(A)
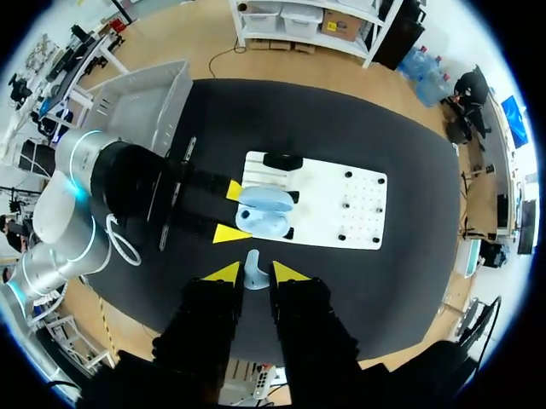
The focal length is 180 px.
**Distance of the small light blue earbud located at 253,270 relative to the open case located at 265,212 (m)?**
Approximately 0.069 m.

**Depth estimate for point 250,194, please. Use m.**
Approximately 0.155 m.

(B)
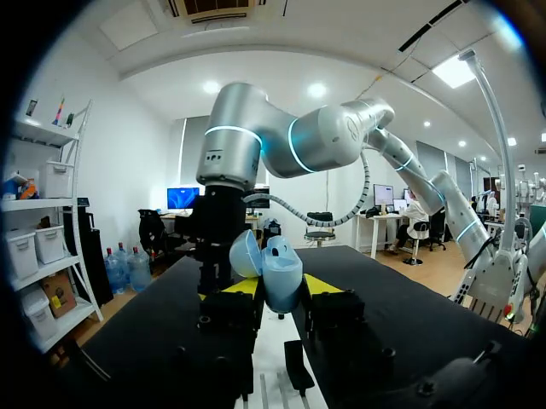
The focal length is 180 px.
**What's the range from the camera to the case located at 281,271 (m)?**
Approximately 0.101 m.

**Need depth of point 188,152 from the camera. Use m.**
Approximately 2.727 m.

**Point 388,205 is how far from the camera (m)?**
Approximately 2.654 m.

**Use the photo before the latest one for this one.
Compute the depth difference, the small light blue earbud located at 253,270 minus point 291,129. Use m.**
Approximately -0.243 m.

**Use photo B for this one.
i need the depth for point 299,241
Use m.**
Approximately 2.861 m.

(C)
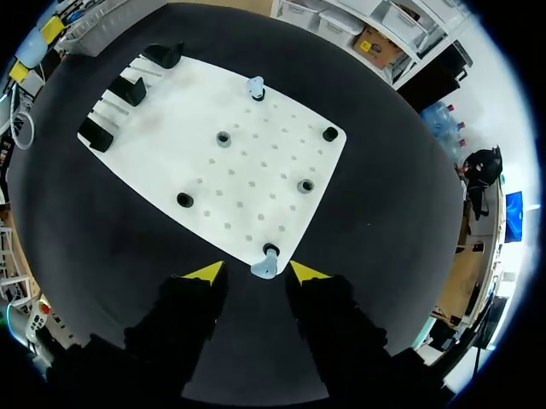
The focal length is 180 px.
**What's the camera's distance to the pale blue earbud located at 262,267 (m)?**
Approximately 0.114 m.

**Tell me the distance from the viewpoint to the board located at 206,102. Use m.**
Approximately 0.153 m.

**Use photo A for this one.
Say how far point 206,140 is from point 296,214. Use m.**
Approximately 0.234 m.

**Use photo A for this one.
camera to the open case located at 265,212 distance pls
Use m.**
Approximately 0.163 m.

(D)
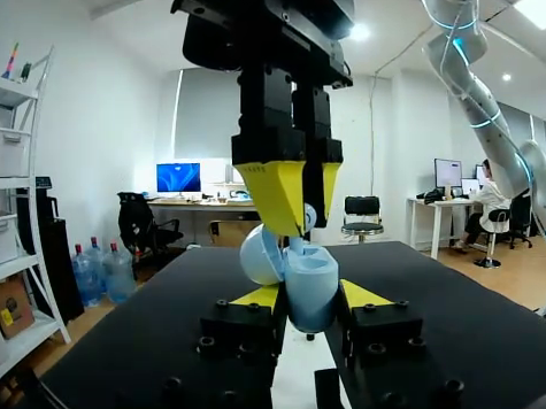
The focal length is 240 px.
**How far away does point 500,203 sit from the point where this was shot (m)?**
Approximately 1.596 m.

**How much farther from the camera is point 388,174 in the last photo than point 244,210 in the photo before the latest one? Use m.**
2.668 m.

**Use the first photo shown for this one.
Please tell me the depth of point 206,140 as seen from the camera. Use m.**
Approximately 0.352 m.

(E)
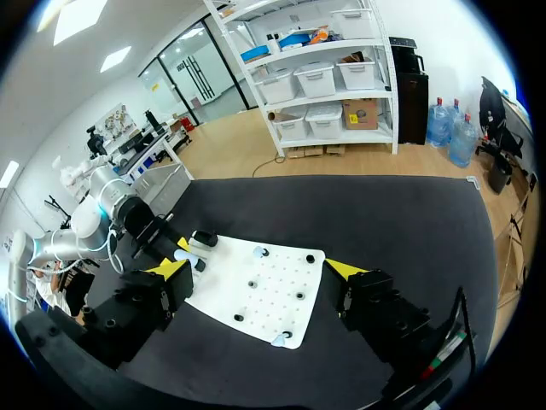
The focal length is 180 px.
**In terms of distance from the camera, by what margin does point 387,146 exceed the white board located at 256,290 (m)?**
Approximately 1.101 m.

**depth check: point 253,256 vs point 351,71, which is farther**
Point 351,71.

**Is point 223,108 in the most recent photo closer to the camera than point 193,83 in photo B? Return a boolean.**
False

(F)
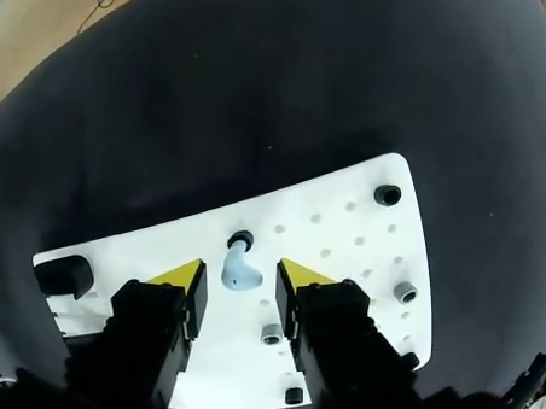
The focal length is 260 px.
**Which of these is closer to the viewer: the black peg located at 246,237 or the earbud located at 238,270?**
The earbud.

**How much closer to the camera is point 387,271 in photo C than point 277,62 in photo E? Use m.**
1.267 m.

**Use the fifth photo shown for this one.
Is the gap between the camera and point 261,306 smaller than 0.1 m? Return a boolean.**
False

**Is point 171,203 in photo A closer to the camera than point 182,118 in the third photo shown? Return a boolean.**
False

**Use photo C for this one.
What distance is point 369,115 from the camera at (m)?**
Approximately 0.184 m.

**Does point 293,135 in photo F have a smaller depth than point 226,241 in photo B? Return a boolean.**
True

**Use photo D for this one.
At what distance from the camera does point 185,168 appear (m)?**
Approximately 2.754 m.

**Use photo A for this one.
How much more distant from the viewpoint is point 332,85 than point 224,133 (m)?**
Approximately 0.781 m.

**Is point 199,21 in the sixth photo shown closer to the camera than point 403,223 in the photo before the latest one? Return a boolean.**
True

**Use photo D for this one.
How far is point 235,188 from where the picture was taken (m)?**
Approximately 2.889 m.

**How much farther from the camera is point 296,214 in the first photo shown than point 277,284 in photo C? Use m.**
0.172 m.

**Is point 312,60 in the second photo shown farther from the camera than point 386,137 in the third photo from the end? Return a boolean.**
False

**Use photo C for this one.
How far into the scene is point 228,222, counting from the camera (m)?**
Approximately 0.145 m.

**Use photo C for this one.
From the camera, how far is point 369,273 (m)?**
Approximately 0.162 m.

